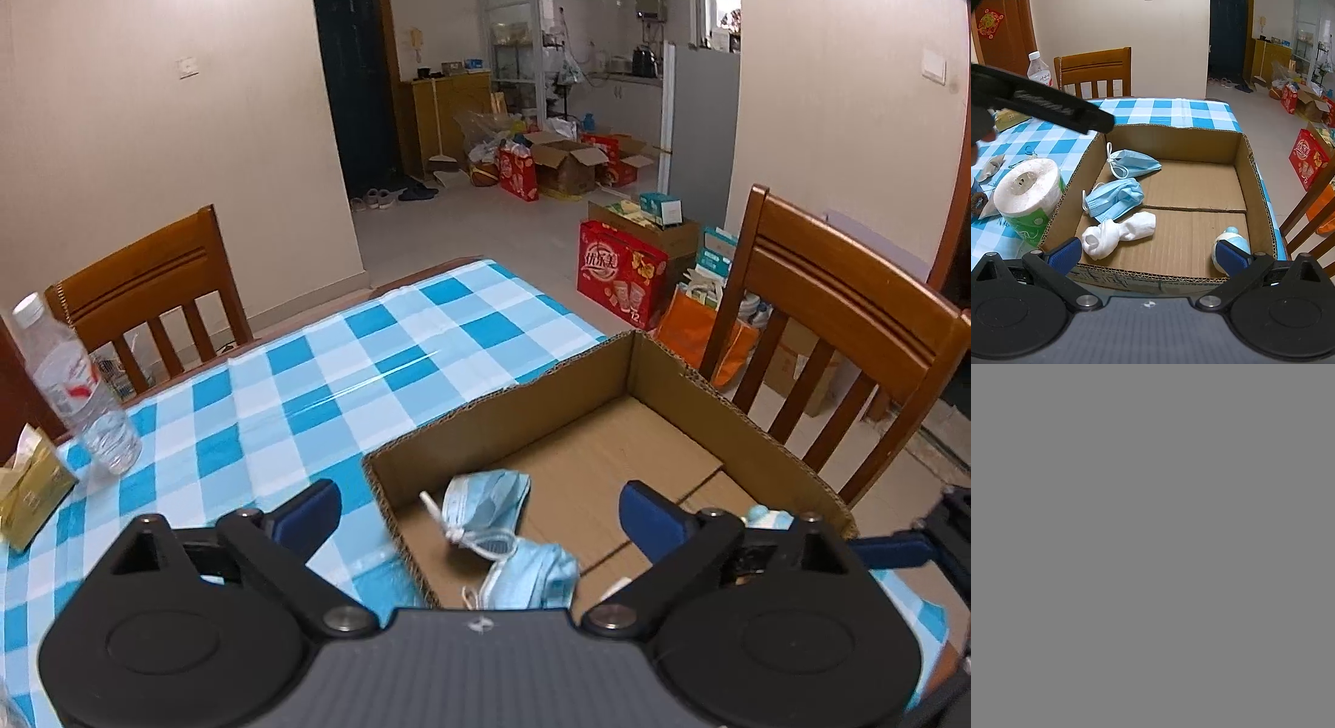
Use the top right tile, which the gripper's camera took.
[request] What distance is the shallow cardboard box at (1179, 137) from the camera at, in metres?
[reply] Close to 0.349 m.
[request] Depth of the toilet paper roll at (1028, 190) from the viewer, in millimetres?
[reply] The camera is 218 mm from the toilet paper roll at (1028, 190).
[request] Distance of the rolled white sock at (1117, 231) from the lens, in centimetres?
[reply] I'd estimate 24.3 cm.
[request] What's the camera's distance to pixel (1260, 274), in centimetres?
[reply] I'd estimate 7.4 cm.
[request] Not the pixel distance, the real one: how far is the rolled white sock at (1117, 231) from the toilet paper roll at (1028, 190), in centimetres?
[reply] 12.1 cm or so.
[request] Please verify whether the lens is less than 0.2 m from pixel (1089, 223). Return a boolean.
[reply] False
